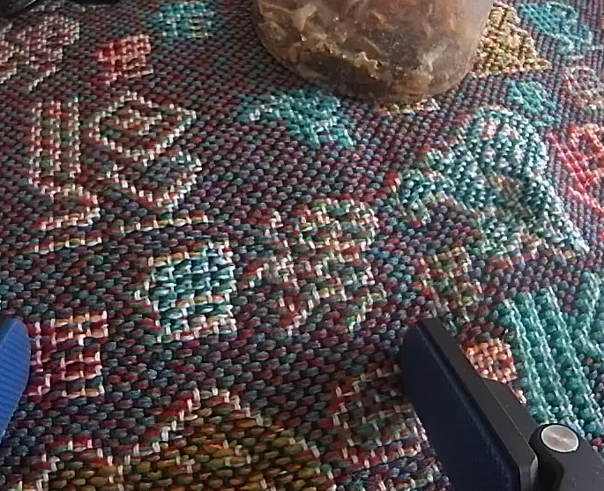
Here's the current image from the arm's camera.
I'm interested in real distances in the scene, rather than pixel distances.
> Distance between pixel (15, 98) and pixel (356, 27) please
Roughly 0.107 meters.
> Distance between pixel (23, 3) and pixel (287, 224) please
Roughly 0.136 meters.
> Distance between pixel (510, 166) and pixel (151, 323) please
Roughly 0.112 meters.
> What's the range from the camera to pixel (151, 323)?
Roughly 0.119 meters.
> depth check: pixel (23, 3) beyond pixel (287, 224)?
Yes.
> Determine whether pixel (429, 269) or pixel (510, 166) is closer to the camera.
Pixel (429, 269).
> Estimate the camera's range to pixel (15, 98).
Roughly 0.149 meters.
